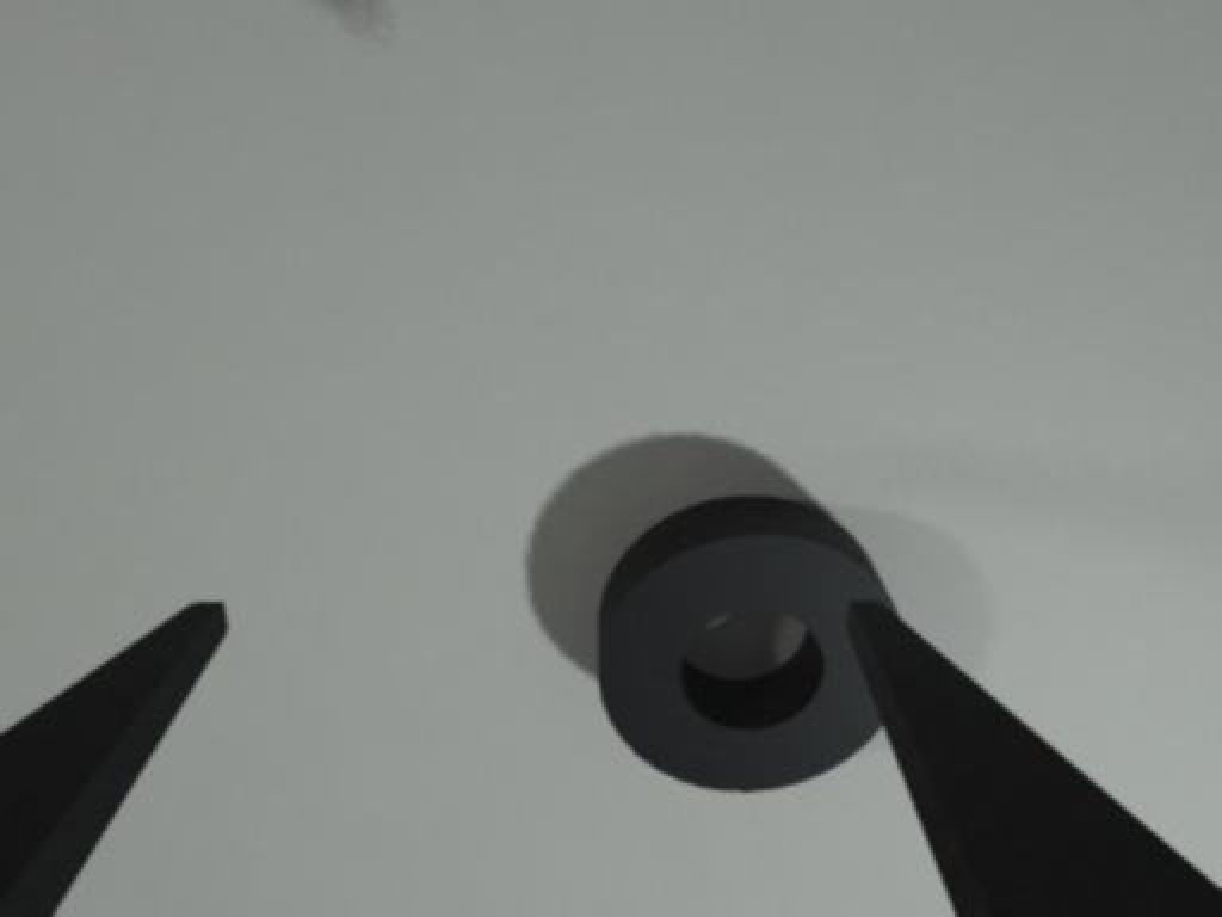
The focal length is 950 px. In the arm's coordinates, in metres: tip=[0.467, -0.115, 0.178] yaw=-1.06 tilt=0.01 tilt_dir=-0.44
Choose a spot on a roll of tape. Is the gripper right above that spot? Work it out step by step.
Roll of tape: pixel (712, 581)
Going straight down, the gripper lands at: (560, 400)
Error right in the image ≈ 0.032 m
Error up in the image ≈ -0.034 m
Image right, in the arm's axes = (cos(yaw), sin(yaw)) = (cos(-1.06), sin(-1.06)) = (0.489, -0.872)
Image up, in the arm's axes = (-sin(yaw), cos(yaw)) = (0.872, 0.489)
Move = error right · image right + error up · image up = 0.032 · (0.489, -0.872) + (-0.034) · (0.872, 0.489) = (-0.014, -0.045) m
New position = tip + move = (0.467, -0.115) + (-0.014, -0.045) = (0.453, -0.160) m
Distance to move = √((-0.014)² + (-0.045)²) = 0.047 m
Lined up (within 0.02 m)? 0.047 ≥ 0.02, so no
